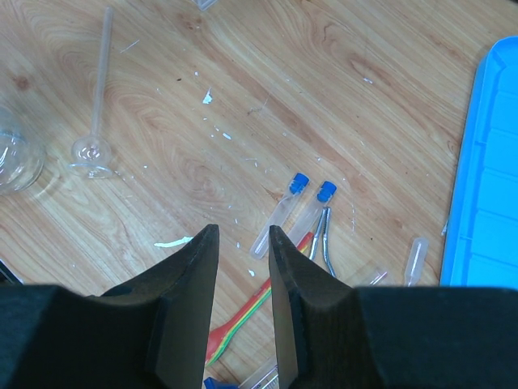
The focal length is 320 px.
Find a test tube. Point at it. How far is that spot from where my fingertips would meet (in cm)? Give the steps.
Where the fingertips would meet: at (242, 234), depth ≈ 14.9 cm
Test tube: at (299, 182), depth ≈ 27.7 cm
Forward = object depth - fingertip depth = 27.7 - 14.9 = 12.8 cm
Right of the fingertips ≈ 4.4 cm
Down from the fingertips ≈ -2.8 cm
Distance = √(forward² + right² + down²) = √(12.8² + 4.4² + (-2.8)²) = 13.8 cm
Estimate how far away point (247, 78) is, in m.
0.306
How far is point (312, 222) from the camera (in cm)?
27.7
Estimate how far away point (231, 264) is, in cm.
27.1
